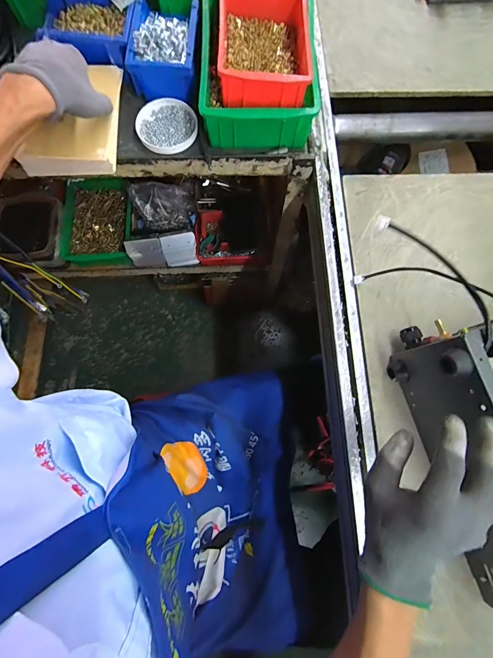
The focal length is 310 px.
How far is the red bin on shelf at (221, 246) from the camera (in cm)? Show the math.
Endpoints: (197, 257), (260, 257)
Physical span ≈ 17.4 cm
Apparent span = 260 - 197 = 63 px
Depth = focal length * physical span / apparent span = 310 * 17.4 / 63 = 85.6 cm
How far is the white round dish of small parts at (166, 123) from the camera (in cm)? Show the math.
Endpoints: (135, 126), (198, 126)
Physical span ≈ 10.6 cm
Apparent span = 198 - 135 = 63 px
Depth = focal length * physical span / apparent span = 310 * 10.6 / 63 = 52.2 cm
